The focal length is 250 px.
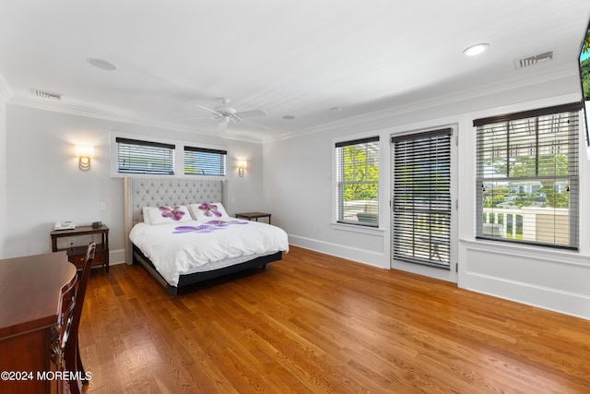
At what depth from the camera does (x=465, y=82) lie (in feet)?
9.83

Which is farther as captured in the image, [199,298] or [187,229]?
[187,229]

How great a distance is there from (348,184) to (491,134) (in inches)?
86.2

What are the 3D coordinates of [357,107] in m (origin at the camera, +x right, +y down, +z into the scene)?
(0.96, -1.39, 3.94)

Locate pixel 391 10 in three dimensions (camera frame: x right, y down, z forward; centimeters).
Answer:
(69, -133, 181)

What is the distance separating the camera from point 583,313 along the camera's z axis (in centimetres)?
255

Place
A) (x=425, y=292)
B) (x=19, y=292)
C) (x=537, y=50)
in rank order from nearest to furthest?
1. (x=19, y=292)
2. (x=537, y=50)
3. (x=425, y=292)

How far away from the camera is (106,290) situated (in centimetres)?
322

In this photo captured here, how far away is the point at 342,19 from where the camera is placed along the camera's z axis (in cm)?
191

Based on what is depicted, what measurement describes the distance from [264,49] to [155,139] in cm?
334

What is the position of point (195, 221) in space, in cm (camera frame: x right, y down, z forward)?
(-178, 45, 455)

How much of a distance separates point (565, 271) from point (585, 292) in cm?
23

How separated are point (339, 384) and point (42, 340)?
162 cm

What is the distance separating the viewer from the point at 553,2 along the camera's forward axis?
173 cm

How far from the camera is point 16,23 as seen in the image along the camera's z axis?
1.95 meters

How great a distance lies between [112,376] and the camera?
176 centimetres

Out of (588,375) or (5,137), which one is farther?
(5,137)

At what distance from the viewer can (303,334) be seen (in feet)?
7.46

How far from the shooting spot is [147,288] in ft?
10.8

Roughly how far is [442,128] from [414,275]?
84.5 inches

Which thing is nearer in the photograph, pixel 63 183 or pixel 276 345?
pixel 276 345

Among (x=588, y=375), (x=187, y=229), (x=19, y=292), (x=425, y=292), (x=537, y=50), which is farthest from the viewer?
(x=187, y=229)

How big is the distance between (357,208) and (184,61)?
3.41 metres
